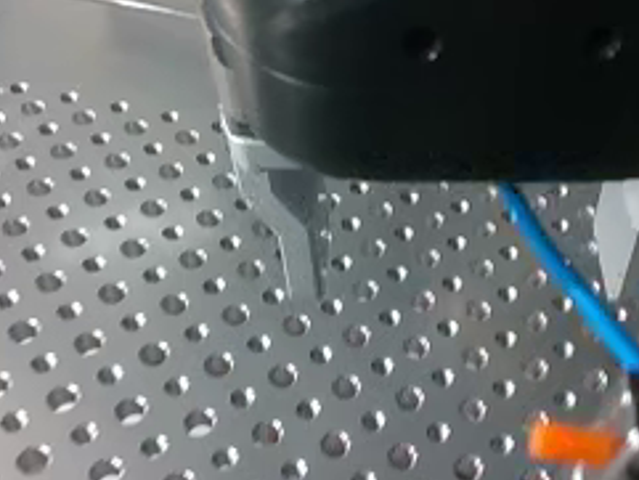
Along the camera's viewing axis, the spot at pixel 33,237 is 28 centimeters out.
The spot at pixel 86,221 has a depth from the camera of 29 centimeters.
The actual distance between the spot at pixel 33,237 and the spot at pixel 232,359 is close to 8 centimeters.
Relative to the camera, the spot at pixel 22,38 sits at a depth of 36 centimeters.
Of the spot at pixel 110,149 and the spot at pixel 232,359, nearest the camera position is the spot at pixel 232,359.
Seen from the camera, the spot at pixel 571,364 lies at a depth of 26 centimeters.
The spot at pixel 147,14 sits 38 centimeters from the camera.
